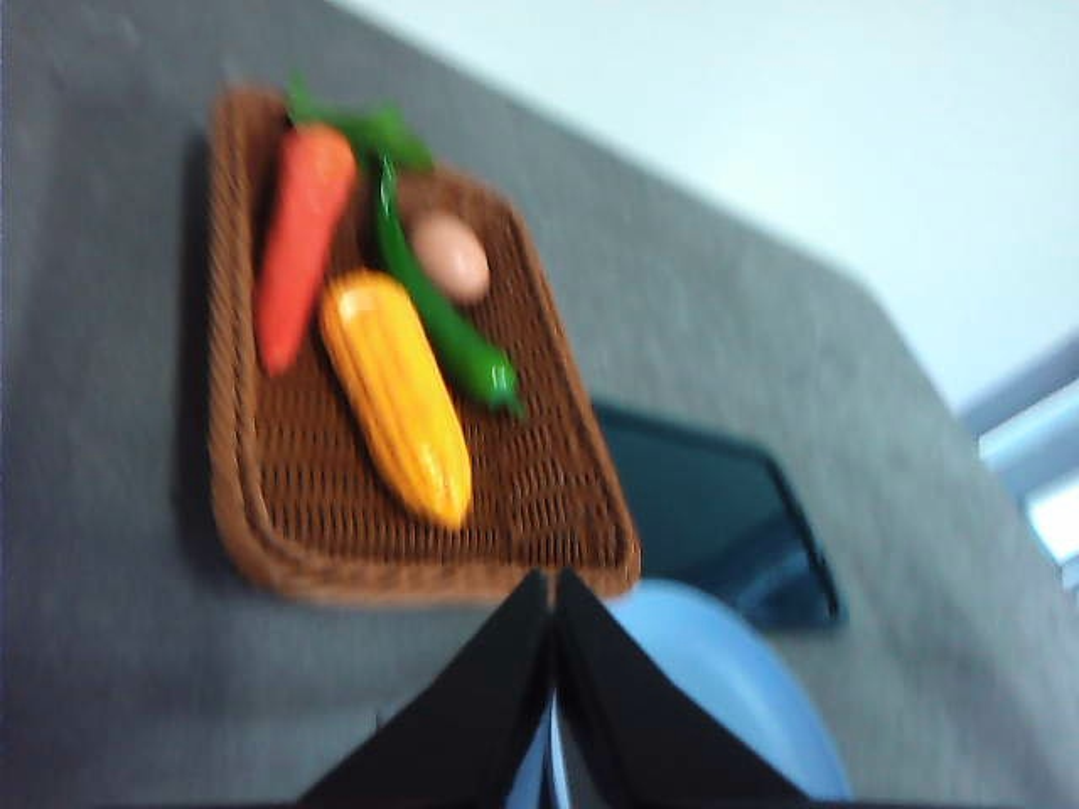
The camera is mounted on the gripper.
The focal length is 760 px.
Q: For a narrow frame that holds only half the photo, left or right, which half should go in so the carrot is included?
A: Left.
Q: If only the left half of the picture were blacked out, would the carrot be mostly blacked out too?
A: Yes.
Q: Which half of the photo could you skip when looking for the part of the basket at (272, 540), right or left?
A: Right.
